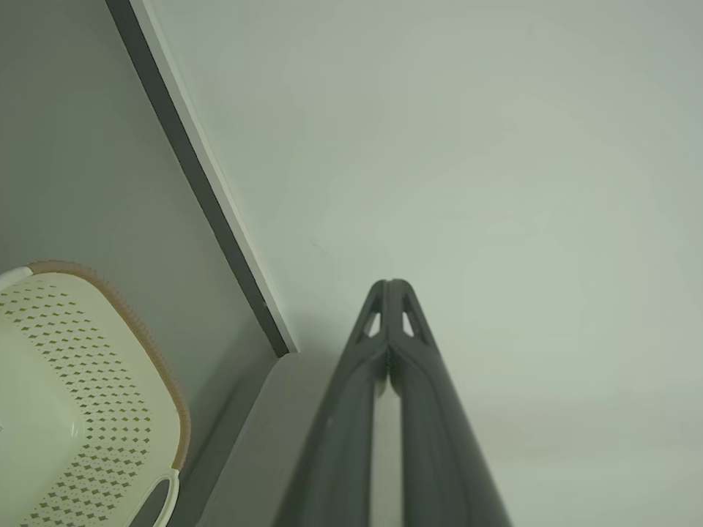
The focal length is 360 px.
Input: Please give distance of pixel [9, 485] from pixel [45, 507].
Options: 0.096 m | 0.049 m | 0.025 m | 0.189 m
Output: 0.049 m
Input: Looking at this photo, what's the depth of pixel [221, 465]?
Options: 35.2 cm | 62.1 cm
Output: 62.1 cm
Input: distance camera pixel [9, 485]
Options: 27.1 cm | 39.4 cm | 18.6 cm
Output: 39.4 cm
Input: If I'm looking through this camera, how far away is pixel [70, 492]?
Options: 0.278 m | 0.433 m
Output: 0.433 m
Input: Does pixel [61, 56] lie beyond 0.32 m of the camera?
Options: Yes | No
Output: Yes
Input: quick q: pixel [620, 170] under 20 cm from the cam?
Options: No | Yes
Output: No
